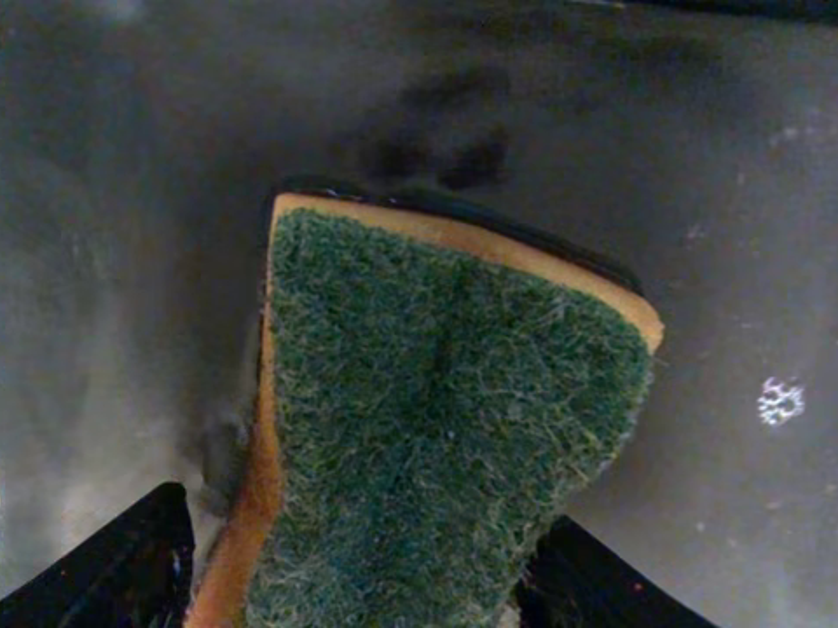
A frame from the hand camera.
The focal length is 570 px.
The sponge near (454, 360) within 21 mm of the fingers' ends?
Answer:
no
